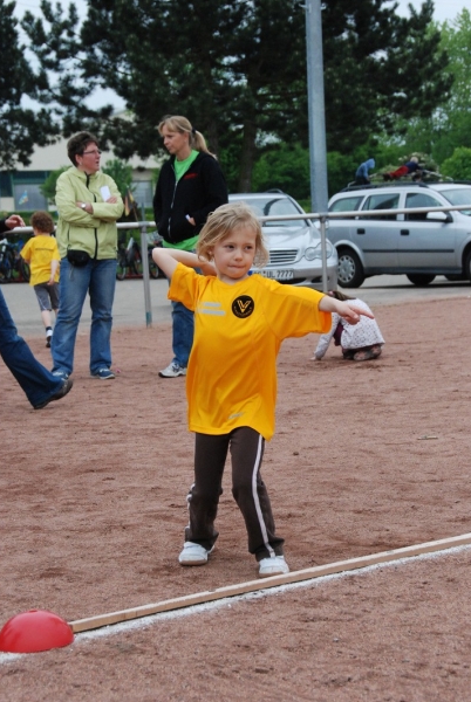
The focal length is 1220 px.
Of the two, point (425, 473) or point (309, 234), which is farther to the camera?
point (309, 234)

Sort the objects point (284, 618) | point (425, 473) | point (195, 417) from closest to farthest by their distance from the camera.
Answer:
point (284, 618) → point (195, 417) → point (425, 473)

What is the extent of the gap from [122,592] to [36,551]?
0.72 m

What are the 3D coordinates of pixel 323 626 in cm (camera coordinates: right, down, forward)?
(28, 87, 383)

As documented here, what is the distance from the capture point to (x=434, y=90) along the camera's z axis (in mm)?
40279

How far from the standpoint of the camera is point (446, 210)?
17.0m

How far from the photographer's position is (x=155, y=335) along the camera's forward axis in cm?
1433

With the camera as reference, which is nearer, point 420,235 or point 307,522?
point 307,522

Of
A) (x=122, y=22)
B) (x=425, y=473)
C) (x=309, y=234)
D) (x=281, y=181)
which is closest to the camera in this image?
(x=425, y=473)

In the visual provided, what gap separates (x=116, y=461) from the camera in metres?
6.79

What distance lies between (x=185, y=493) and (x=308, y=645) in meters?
2.32

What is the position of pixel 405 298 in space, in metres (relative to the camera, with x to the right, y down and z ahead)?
(2.52, -0.77, 18.06)

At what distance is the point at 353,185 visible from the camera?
24.0 meters

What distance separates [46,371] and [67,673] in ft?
17.6

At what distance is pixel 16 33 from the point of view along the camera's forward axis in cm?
4571

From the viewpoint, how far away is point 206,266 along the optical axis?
4.90 m

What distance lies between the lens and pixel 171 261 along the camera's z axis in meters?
5.01

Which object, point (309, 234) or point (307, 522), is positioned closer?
point (307, 522)

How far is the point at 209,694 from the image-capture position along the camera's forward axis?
3.30 metres

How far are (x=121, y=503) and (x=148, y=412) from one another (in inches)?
111

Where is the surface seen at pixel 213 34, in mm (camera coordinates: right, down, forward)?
(-654, -9558, 36864)

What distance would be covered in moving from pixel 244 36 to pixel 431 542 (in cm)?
3310

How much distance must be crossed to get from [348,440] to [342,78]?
3047 centimetres
